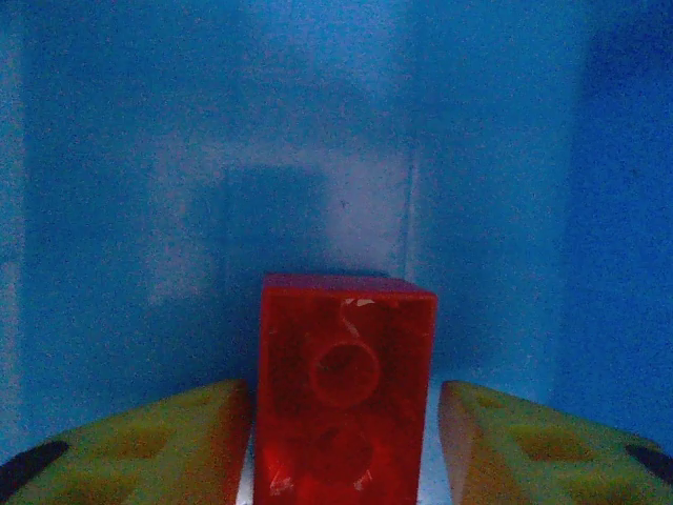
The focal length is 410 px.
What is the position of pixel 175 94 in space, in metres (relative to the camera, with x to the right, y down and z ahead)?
(-0.034, -0.033, 0.085)

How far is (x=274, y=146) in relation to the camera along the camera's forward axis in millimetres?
89

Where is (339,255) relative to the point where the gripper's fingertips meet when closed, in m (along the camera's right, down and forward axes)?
(-0.001, -0.033, 0.001)

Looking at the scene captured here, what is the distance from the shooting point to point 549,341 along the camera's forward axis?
10.4 centimetres

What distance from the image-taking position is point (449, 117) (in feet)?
0.309

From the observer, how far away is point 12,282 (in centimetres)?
8.2

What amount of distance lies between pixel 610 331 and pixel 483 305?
0.090ft

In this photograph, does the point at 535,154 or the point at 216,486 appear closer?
the point at 216,486

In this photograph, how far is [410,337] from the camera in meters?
0.073

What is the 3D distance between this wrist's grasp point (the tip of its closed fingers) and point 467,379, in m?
0.033

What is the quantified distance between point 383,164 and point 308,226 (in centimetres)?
2.2

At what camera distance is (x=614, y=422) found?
0.089m

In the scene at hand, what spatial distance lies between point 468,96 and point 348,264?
0.157 ft

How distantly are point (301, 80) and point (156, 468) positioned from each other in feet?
0.252

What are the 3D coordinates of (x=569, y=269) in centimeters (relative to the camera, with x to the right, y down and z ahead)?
(5.8, 0.4, 10.1)

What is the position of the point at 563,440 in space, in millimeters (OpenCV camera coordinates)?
(38, 32, 68)

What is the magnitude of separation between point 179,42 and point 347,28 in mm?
36

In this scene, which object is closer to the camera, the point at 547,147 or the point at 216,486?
the point at 216,486

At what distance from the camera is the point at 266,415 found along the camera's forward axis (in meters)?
0.072

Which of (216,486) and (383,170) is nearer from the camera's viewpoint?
(216,486)

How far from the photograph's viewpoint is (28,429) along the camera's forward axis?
0.283 feet

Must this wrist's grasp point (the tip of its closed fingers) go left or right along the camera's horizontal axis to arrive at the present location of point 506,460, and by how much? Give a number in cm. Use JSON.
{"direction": "right", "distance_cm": 2.3}

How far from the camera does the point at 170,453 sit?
61 millimetres

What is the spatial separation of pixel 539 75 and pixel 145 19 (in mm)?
88
